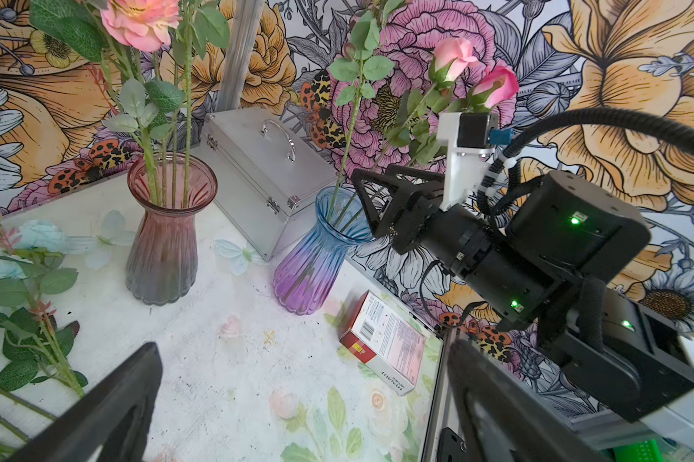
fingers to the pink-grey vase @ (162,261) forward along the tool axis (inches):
10
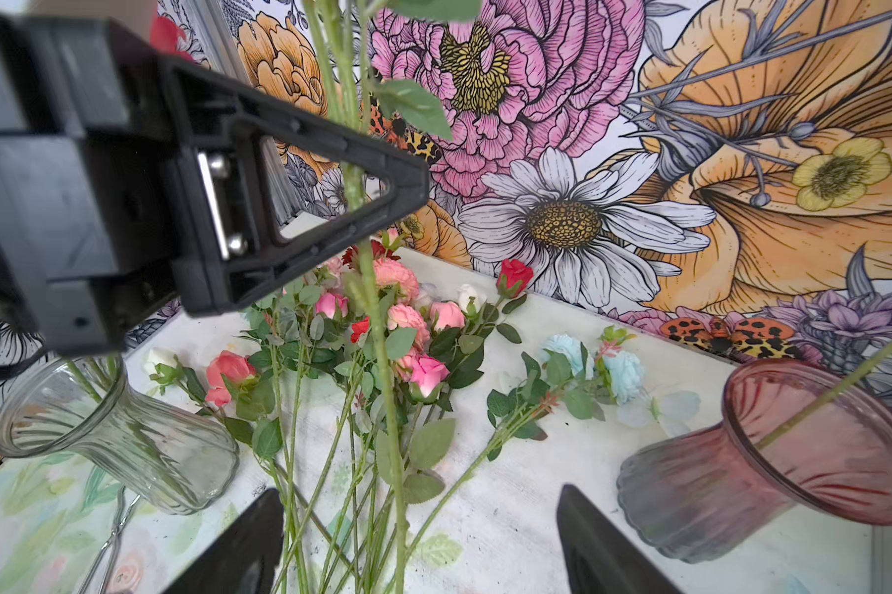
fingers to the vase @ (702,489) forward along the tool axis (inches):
5
